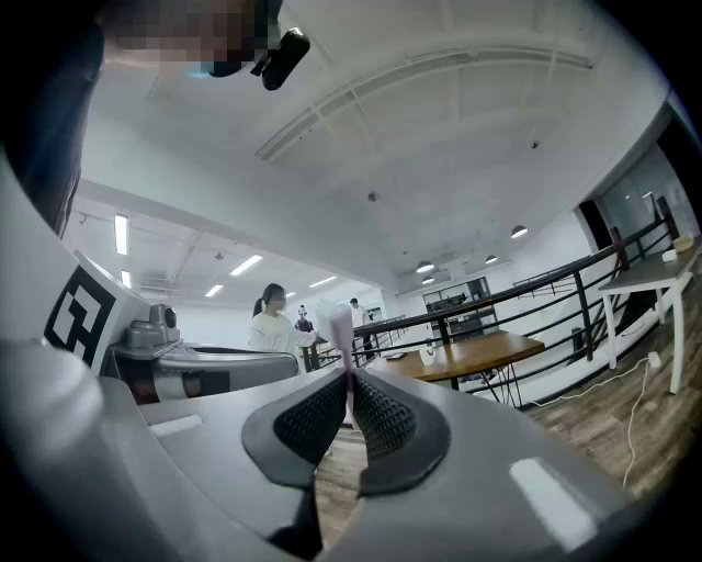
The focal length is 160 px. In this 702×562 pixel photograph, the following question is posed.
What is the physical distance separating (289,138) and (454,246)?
6751 mm

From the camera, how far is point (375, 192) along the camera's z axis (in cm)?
231.5

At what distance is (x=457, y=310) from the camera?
1197 millimetres

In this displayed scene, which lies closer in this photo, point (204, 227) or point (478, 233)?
point (204, 227)

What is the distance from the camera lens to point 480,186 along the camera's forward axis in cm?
313.9

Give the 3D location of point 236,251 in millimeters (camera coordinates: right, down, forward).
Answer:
(-3002, -850, 3823)

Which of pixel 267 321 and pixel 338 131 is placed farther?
pixel 338 131

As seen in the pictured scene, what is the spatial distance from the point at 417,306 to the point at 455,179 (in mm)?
5433

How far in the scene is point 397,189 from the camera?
10.192 ft

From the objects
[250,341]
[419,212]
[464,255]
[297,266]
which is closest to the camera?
[250,341]

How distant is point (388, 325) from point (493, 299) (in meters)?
0.910

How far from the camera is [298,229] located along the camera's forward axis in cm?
228.5

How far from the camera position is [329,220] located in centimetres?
308.0

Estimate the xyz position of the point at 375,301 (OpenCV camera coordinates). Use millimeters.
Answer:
(984, 674, 6420)

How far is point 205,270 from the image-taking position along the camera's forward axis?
4.140 metres

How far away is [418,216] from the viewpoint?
4110 millimetres

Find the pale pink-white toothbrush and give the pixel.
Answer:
[341, 327]

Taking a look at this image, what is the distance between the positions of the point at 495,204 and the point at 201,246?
322.90 inches
